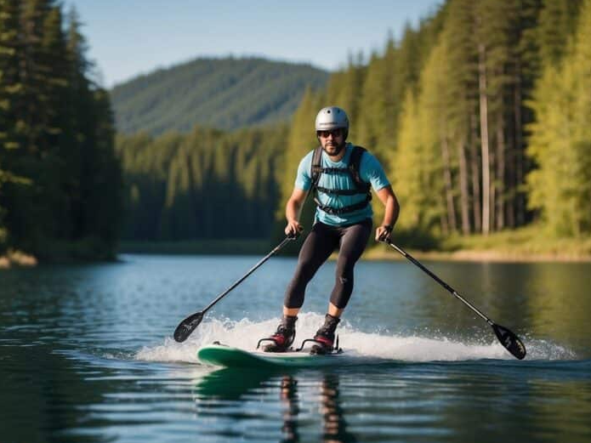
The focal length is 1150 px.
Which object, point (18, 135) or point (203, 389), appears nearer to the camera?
point (203, 389)

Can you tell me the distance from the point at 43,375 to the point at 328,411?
3797mm

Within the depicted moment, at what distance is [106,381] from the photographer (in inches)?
446

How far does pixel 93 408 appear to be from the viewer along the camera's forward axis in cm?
938

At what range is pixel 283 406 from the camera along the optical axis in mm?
9573

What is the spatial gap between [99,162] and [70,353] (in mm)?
64806

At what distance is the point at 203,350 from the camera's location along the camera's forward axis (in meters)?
12.2

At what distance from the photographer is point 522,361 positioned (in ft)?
43.2

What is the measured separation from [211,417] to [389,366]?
417 cm

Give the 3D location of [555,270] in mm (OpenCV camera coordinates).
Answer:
(9991, 1898, 44521)

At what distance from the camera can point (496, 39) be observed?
77.1 meters

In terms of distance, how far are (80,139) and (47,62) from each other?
6.24 meters

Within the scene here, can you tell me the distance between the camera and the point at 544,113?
2716 inches

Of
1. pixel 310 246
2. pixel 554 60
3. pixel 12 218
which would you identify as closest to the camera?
pixel 310 246

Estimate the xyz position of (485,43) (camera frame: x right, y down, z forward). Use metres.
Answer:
(12.67, -11.84, 77.06)

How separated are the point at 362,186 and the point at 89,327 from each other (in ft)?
25.4

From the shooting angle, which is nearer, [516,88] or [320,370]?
[320,370]

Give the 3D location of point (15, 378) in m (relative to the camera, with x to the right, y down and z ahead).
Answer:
(-2.83, 1.59, 11.46)

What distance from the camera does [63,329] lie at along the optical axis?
18.2 metres

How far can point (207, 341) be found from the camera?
1512cm

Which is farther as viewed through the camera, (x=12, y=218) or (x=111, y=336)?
(x=12, y=218)

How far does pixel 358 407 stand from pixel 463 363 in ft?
12.2

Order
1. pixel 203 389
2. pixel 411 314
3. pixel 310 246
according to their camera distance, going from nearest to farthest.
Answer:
1. pixel 203 389
2. pixel 310 246
3. pixel 411 314
